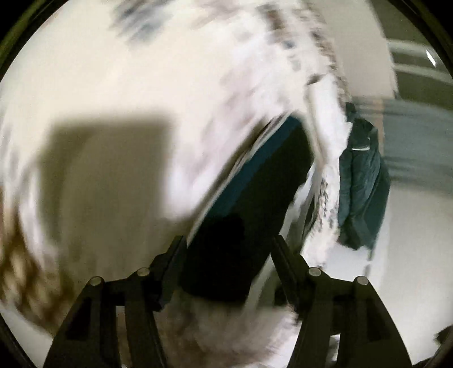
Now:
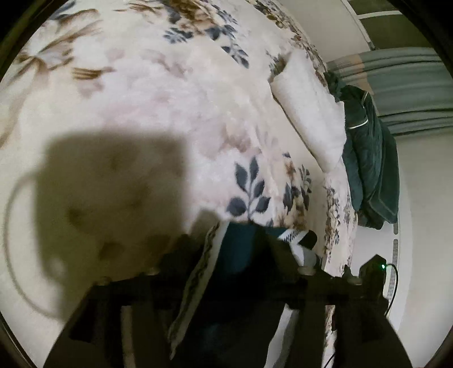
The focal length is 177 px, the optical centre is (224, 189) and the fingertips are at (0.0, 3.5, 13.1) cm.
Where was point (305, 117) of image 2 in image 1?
[321, 117]
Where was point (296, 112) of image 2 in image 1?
[316, 112]
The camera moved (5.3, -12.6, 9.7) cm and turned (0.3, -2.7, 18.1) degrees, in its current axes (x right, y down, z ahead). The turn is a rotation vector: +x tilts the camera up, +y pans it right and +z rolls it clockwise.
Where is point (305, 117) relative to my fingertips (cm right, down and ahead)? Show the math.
Same point in image 1: (321, 117)
Lens distortion: too large to triangulate
Depth by eye ~ 27.6 cm
Right of the camera ~ 14.7 cm
Down from the camera ~ -13.1 cm
Offset = (right, down, depth) - fingertips = (14.7, -13.1, 27.6) - (0.0, 3.5, 13.1) = (14.7, -16.6, 14.5) cm
Would the fingertips close on that exact spot? no
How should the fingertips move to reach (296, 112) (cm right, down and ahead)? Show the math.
Same point in image 1: (316, 112)
Lens distortion: too large to triangulate
Depth by eye ~ 26.6 cm
Right of the camera ~ 12.4 cm
Down from the camera ~ -13.3 cm
Offset = (right, down, depth) - fingertips = (12.4, -13.3, 26.6) - (0.0, 3.5, 13.1) = (12.4, -16.8, 13.5) cm
Would the fingertips close on that exact spot? no
